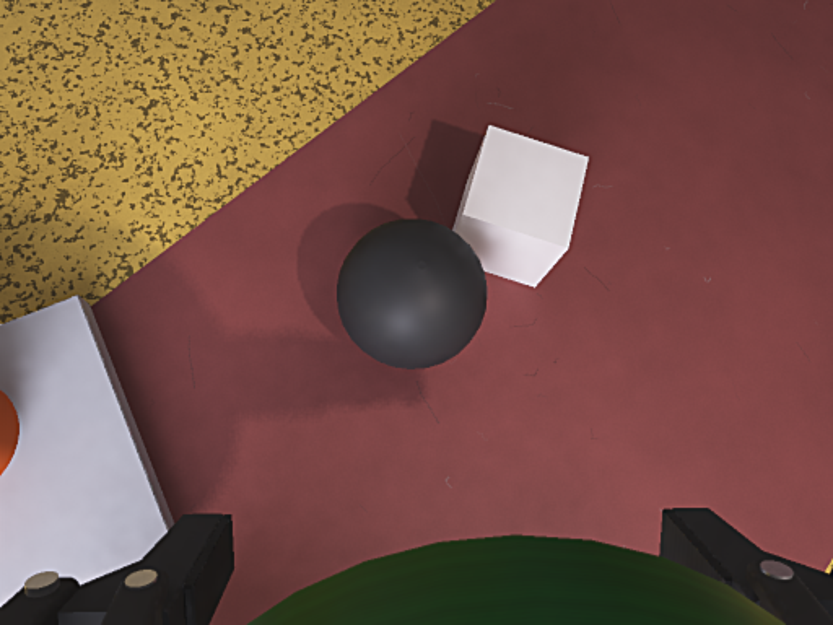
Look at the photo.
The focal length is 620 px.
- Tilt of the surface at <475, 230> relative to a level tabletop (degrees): 90 degrees
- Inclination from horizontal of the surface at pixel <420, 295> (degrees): 22 degrees
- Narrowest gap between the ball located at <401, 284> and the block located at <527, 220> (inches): 0.2 inches
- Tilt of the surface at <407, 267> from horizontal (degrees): 9 degrees
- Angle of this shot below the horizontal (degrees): 70 degrees
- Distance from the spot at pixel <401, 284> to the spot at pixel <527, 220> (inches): 2.4 inches
